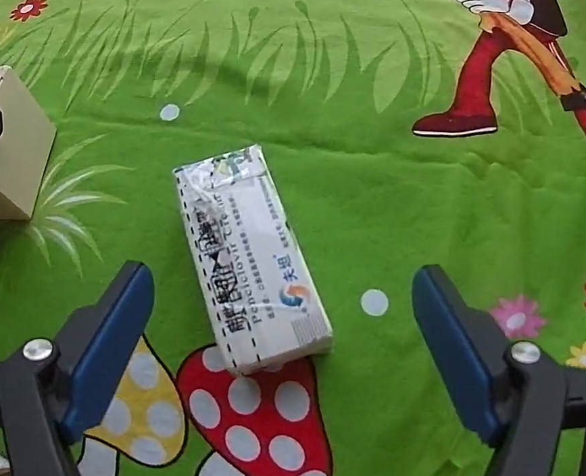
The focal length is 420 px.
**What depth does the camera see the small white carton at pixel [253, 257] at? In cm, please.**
I'd estimate 13 centimetres.

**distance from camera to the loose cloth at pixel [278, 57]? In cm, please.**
It's roughly 19 centimetres from the lens.

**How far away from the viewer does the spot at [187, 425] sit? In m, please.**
About 0.13 metres from the camera.

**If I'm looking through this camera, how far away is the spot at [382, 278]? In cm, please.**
Roughly 15 centimetres from the viewpoint.

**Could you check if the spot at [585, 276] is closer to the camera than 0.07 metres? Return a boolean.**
false

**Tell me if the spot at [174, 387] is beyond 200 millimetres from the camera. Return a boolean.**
false

